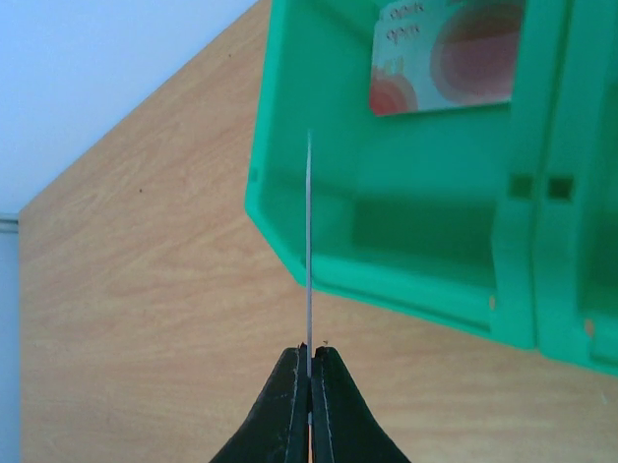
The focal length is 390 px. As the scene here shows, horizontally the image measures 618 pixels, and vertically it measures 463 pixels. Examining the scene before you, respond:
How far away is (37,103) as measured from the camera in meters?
0.392

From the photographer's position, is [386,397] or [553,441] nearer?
[553,441]

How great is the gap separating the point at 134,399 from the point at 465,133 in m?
0.388

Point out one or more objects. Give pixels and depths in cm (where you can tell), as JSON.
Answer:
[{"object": "thin card", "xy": [309, 243]}, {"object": "loose card", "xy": [443, 61], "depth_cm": 19.7}]

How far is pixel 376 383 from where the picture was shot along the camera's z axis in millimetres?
219

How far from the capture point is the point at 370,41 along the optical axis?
0.724 ft

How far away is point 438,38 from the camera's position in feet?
0.653

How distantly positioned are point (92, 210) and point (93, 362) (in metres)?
0.182

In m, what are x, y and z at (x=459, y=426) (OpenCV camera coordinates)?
(0.074, 0.096, 0.190)

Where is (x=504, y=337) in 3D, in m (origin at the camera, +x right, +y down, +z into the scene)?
(0.073, 0.040, 0.145)

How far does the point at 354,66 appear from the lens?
21.3cm

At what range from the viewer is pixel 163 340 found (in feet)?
1.175

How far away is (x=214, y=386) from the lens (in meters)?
0.309

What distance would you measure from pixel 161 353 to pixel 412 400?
0.248m

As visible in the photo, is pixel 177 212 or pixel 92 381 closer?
pixel 177 212

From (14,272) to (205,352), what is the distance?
59.2cm

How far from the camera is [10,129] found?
0.429 meters
